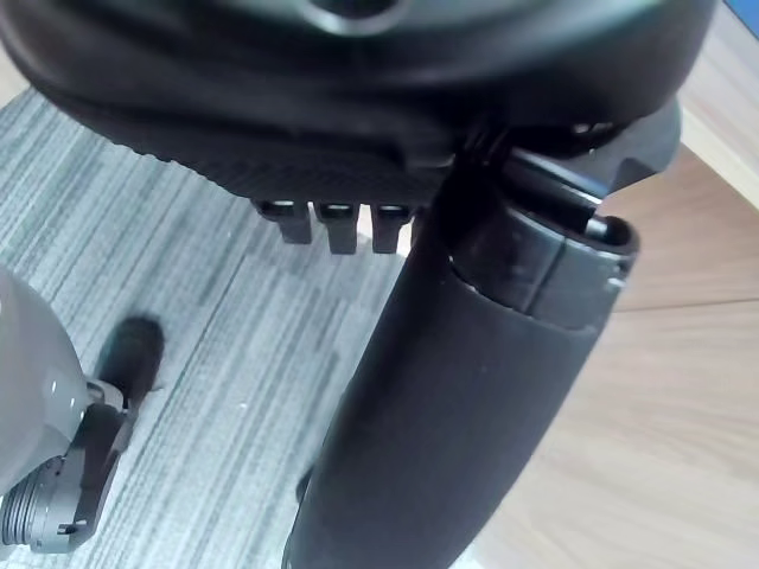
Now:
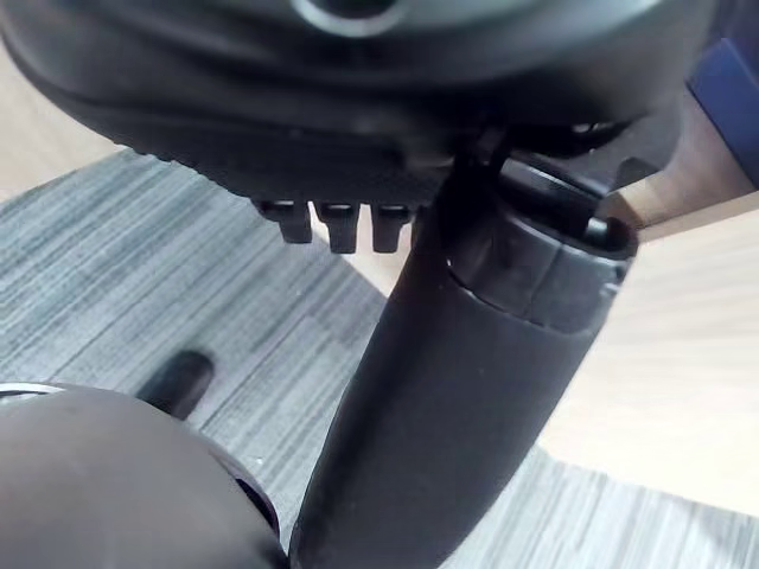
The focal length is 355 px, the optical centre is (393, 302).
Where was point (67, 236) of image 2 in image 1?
out of view
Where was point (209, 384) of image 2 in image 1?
[165, 348]
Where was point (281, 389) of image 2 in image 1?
[243, 334]
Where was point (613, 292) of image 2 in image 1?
on the gripper
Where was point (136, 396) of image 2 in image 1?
[96, 376]
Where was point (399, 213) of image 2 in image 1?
on the gripper
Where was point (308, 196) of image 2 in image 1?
on the gripper
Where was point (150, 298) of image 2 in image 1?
[72, 277]
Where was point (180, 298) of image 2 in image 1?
[104, 269]
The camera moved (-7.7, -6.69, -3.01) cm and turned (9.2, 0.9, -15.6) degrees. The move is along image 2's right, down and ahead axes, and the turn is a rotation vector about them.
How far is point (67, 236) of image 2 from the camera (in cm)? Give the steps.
Same point in image 1: out of view, so can't triangulate
Depth by eye ≈ 48.4 cm
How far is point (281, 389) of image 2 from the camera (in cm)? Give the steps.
Same point in image 1: (243, 334)
Lens distortion: small
Corrected for the turn = (243, 334) rotated by (-9.2, -0.9, 15.6) degrees = (223, 349)
Parallax in x = 223 - 281 = -58 px
Pixels from centre = 223 - 393 = -170 px
Depth = (focal length * move right - pixels from centre * move ahead) / parallax = (355 * (-7.7) - (-170) * (-3.01)) / (-58) = (-2733.5 - 511.7) / (-58) = -3245.2 / (-58) = 56.0 cm
